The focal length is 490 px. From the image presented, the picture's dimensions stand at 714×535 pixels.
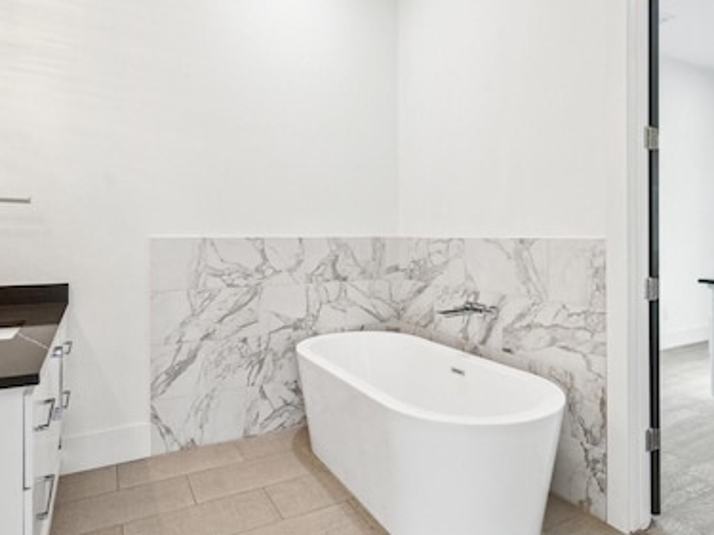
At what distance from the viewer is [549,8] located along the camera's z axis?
2.20 m

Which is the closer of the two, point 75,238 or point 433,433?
point 433,433

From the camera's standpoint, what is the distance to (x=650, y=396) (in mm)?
2014

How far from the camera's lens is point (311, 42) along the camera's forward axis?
3.08 m

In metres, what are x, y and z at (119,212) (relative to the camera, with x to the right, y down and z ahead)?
(-1.26, -0.30, 2.63)

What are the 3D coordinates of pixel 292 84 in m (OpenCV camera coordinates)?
(-0.40, -1.17, 3.04)

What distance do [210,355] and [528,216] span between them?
75.6 inches

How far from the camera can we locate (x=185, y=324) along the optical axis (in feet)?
9.16

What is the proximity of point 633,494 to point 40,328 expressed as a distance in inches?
93.8

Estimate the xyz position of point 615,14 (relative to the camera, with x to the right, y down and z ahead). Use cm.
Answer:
(107, -104, 190)

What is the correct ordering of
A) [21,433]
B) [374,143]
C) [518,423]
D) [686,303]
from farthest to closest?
[686,303] > [374,143] > [518,423] > [21,433]

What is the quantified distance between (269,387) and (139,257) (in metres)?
1.07

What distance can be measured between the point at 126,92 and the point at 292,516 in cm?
227

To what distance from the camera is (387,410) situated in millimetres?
1912

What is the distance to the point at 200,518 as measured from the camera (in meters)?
2.18

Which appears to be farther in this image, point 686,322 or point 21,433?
point 686,322

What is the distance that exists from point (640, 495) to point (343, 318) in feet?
6.12

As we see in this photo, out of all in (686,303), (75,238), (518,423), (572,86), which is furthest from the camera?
(686,303)

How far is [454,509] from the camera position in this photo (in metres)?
1.80

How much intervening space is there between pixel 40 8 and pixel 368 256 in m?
2.26

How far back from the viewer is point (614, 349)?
1983 mm

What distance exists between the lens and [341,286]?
10.7ft

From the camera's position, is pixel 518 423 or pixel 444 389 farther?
pixel 444 389
